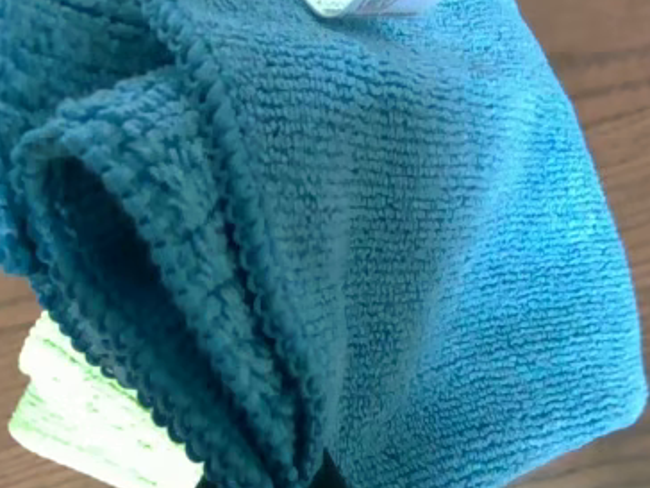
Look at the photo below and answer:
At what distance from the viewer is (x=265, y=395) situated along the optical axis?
0.235 feet

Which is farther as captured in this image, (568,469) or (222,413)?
(568,469)

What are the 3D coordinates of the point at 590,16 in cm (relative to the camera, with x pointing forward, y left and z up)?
(26.8, -11.5, 9.9)

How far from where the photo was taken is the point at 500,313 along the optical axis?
5.86 inches

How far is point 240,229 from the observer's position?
0.242ft

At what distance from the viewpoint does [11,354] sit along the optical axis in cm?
26.4

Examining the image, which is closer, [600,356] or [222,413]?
[222,413]

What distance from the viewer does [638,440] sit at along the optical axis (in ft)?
0.812

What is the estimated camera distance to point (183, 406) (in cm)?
6.7

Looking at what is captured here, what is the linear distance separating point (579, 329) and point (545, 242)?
0.024 meters

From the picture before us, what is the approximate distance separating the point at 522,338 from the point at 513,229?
2.7 centimetres

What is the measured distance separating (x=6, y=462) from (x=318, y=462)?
0.821 feet

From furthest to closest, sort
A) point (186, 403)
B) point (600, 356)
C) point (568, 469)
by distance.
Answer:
point (568, 469), point (600, 356), point (186, 403)

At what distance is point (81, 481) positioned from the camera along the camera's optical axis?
10.09 inches

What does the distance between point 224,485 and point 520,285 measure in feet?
0.349

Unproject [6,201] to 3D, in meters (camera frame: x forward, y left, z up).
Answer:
(0.062, 0.036, 0.005)

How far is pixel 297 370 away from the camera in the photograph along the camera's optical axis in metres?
0.075

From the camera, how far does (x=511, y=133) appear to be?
151mm

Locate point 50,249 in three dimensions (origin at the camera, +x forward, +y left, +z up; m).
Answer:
(0.063, 0.031, -0.001)

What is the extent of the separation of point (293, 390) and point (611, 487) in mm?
225

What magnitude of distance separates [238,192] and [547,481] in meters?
0.228

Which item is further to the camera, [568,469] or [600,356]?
[568,469]

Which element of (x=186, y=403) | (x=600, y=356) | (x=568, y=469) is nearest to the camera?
(x=186, y=403)
